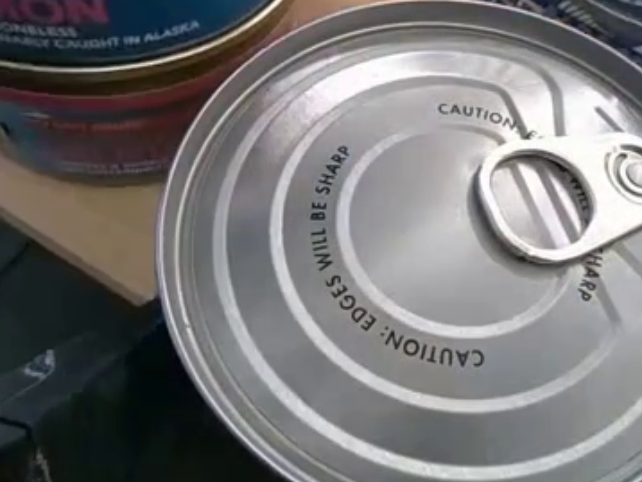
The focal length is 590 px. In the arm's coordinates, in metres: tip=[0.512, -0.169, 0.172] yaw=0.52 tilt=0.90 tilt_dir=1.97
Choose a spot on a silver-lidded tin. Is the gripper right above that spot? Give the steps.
Silver-lidded tin: at (452, 269)
Going straight down, the gripper lands at: (454, 312)
Gap right in the picture ≈ -0.007 m
Gap up in the picture ≈ -0.005 m (as if seen from straight overhead; perspective puts the point's pixel above the landing spot)
Picture right, in the arm's axes = (cos(yaw), sin(yaw)) = (cos(0.52), sin(0.52)) = (0.868, 0.497)
Picture up, in the arm's axes = (-sin(yaw), cos(yaw)) = (-0.497, 0.868)
Move = gap right × picture right + gap up × picture up = -0.007 × (0.868, 0.497) + (-0.005) × (-0.497, 0.868) = (-0.004, -0.008) m
Target = tip + move = (0.512, -0.169) + (-0.004, -0.008) = (0.508, -0.177) m
Distance to move = √((-0.004)² + (-0.008)²) = 0.009 m
Lined up (within 0.02 m)? 0.009 < 0.02, so yes
